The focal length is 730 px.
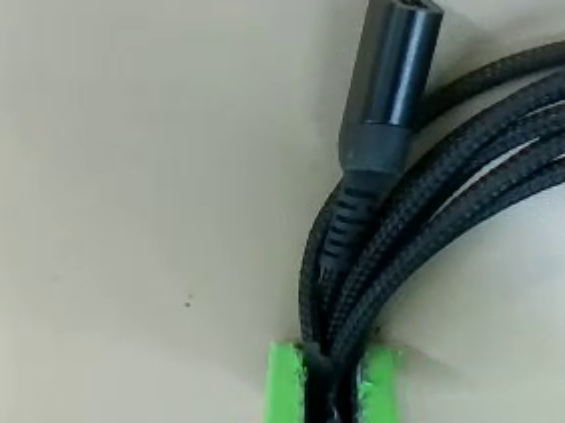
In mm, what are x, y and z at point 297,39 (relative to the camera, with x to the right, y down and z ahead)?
(3, -32, 133)

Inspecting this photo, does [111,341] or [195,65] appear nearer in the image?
[195,65]

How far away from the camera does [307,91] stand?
137 millimetres

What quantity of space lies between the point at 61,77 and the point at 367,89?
0.204 ft

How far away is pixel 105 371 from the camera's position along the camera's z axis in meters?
0.171

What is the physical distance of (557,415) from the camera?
167 millimetres

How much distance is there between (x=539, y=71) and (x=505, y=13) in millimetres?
13

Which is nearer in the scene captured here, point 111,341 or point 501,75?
point 501,75

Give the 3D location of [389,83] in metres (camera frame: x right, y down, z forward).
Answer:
(0.018, -0.022, 0.119)

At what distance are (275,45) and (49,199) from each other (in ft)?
0.196

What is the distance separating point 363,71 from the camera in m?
0.124

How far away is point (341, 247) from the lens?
0.142m

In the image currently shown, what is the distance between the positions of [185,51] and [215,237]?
0.131 ft

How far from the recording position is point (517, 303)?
6.05 inches

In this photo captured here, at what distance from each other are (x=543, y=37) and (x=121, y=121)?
85 mm

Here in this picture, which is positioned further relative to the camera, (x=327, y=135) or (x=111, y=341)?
(x=111, y=341)

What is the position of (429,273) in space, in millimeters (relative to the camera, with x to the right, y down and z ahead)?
(31, 13, 152)

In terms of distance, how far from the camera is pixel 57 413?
7.01 inches

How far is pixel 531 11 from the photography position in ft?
0.415

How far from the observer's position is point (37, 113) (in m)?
0.143
